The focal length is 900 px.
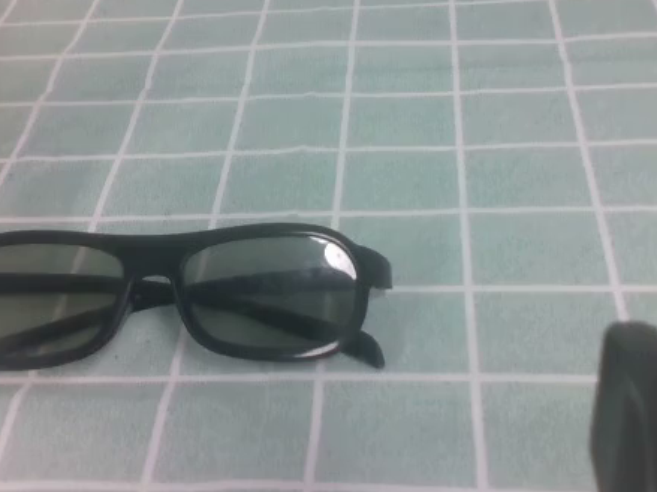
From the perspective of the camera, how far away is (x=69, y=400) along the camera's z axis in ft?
0.990

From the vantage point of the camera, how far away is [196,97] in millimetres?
434

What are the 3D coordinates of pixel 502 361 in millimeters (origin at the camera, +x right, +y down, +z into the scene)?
(56, 37, 295)

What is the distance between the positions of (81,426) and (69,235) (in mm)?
90

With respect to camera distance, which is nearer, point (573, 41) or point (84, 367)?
point (84, 367)

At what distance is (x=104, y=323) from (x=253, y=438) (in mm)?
77

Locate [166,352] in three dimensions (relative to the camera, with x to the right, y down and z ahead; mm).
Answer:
(-56, 37, 313)

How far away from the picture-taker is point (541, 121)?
39.0 centimetres

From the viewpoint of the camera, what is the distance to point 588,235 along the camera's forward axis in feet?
1.098

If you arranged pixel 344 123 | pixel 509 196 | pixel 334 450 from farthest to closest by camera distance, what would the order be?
pixel 344 123, pixel 509 196, pixel 334 450

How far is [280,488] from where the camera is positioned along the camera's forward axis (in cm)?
26.8

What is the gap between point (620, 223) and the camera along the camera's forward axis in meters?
0.338

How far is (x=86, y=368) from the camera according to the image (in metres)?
0.311

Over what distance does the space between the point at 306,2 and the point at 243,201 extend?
171 millimetres

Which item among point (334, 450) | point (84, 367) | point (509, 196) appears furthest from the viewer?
point (509, 196)

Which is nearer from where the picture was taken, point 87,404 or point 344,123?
point 87,404

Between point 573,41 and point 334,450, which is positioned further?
point 573,41

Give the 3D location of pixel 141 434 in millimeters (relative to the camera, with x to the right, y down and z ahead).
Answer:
(-59, 59, 288)

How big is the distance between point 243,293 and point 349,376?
0.048m

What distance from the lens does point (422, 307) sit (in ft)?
1.037

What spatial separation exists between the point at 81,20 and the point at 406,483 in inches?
13.76

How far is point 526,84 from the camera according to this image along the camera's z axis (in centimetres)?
41.2

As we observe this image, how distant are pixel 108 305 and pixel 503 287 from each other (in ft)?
0.465
